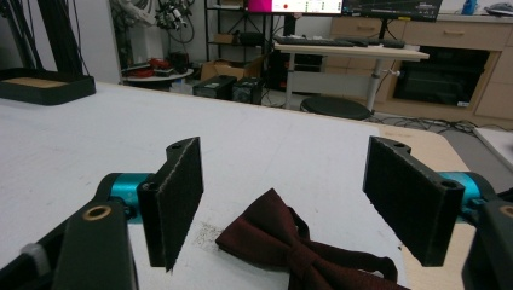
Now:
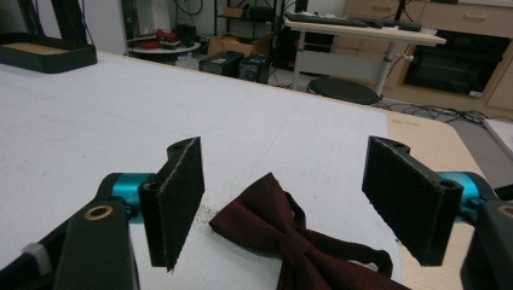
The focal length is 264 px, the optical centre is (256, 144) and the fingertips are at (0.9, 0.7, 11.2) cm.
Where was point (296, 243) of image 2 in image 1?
[302, 254]
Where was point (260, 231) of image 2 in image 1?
[266, 245]
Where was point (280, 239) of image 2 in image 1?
[286, 252]
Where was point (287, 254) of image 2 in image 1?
[294, 266]
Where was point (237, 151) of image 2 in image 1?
[238, 170]
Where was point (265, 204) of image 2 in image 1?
[269, 219]
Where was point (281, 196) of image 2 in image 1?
[284, 210]
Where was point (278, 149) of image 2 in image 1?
[278, 166]
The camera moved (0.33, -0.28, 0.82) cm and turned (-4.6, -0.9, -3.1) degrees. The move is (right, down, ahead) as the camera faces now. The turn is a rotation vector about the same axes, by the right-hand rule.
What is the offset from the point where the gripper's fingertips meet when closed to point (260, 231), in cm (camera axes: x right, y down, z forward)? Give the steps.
Same point in image 1: (266, 245)
Lens distortion: small
Without the rotation = (266, 245) rotated by (4.6, 0.9, 3.1) degrees = (265, 222)
Parallax in y = 222 - 231 = -9 px, too small to triangulate
Estimated depth ≈ 16.5 cm
Right of the camera = (x - centre x) * depth / focal length = (260 - 256) * 16.5 / 264 = 0.2 cm
Down from the camera = (y - centre y) * depth / focal length = (231 - 144) * 16.5 / 264 = 5.4 cm
Offset = (right, down, depth) - fingertips = (0.2, 5.4, 16.5) - (0.9, 0.7, 11.2) = (-0.7, 4.7, 5.3) cm
Is that point where the fingertips would close? no
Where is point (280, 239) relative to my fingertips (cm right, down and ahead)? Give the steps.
Same point in image 1: (286, 252)
Lens distortion: small
Without the rotation = (286, 252) rotated by (4.6, 0.9, 3.1) degrees = (284, 230)
Parallax in y = 230 - 239 = -9 px, too small to triangulate
Estimated depth ≈ 15.8 cm
Right of the camera = (x - centre x) * depth / focal length = (280 - 256) * 15.8 / 264 = 1.4 cm
Down from the camera = (y - centre y) * depth / focal length = (239 - 144) * 15.8 / 264 = 5.7 cm
Offset = (right, down, depth) - fingertips = (1.4, 5.7, 15.8) - (0.9, 0.7, 11.2) = (0.5, 5.0, 4.6) cm
Is that point where the fingertips would close? no
